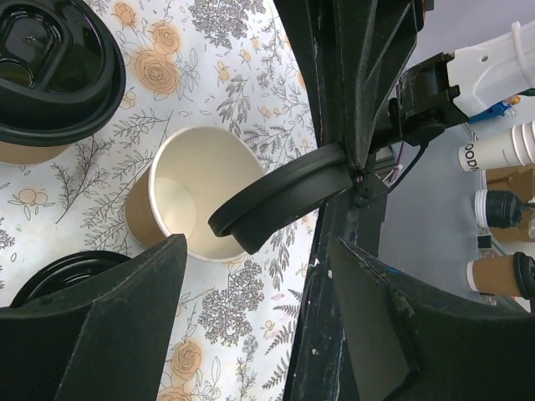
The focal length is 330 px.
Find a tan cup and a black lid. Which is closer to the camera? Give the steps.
Tan cup: pixel (34, 154), depth ≈ 19.3 cm
Black lid: pixel (524, 263), depth ≈ 60.6 cm
Compare the depths: 19.3 < 60.6
Answer: tan cup
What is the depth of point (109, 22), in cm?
27.9
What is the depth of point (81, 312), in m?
0.07
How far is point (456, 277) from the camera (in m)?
0.63
